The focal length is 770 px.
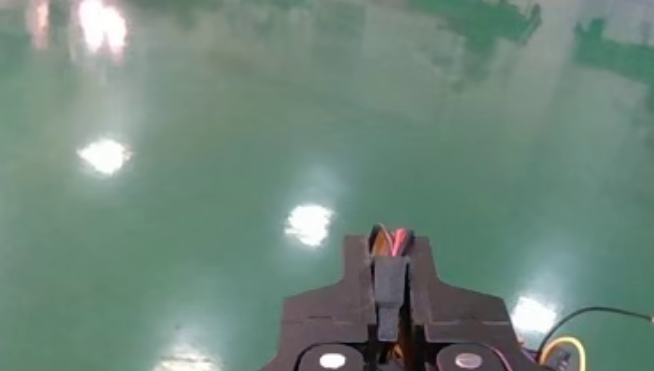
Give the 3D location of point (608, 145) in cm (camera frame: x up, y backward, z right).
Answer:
(18.6, -370.3, 135.1)

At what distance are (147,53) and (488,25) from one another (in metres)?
2.346

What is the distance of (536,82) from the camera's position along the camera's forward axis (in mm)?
4261

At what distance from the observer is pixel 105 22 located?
12.650ft

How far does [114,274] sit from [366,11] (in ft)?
9.905

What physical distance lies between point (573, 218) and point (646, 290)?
44.9 cm

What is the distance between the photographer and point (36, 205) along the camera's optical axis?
239.2cm

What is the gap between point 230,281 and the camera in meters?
2.226

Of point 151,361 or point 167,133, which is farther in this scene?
point 167,133

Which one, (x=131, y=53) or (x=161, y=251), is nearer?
(x=161, y=251)

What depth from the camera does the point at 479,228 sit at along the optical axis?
2.837 metres

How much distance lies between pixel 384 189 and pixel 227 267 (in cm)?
83.6

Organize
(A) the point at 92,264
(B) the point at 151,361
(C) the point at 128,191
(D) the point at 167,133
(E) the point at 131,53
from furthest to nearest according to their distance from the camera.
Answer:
1. (E) the point at 131,53
2. (D) the point at 167,133
3. (C) the point at 128,191
4. (A) the point at 92,264
5. (B) the point at 151,361

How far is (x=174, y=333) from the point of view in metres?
2.009

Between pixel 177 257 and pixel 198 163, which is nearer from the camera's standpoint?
pixel 177 257

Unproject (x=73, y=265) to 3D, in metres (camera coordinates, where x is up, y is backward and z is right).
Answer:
(-0.229, -2.172, -0.716)

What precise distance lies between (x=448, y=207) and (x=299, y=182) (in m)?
0.573

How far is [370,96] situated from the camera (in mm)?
3667

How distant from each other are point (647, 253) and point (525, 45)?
2.212m

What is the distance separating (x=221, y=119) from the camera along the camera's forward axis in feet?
10.326

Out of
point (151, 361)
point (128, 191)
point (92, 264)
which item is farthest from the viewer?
point (128, 191)

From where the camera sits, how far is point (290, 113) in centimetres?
331.5

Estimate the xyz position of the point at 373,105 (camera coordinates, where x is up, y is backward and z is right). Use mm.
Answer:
(360, -3564, 214)
